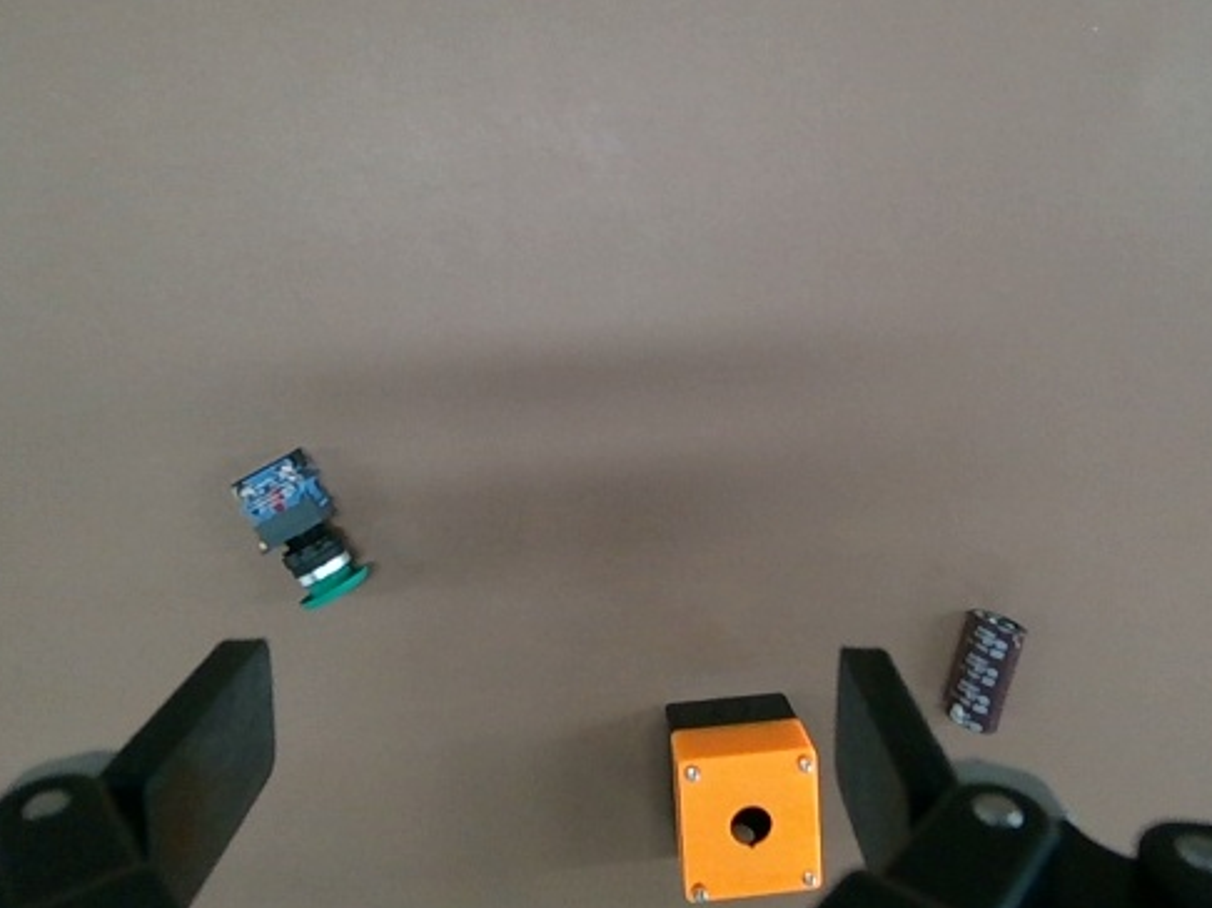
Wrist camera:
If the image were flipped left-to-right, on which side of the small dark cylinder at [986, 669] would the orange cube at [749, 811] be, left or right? Right
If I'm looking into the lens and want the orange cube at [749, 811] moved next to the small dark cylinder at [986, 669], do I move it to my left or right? Left
